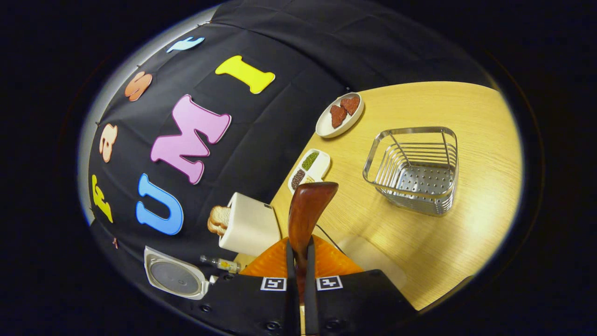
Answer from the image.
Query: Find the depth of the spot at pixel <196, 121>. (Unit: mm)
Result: 501 millimeters
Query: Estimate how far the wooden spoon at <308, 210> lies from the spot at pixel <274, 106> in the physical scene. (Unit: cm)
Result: 62.2 centimeters
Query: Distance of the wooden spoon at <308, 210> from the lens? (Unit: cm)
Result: 10.1 centimeters
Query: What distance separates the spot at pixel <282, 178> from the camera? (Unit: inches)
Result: 27.2 inches
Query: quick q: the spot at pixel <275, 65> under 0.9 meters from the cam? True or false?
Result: True
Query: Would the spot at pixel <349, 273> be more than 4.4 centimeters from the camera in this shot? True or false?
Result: True
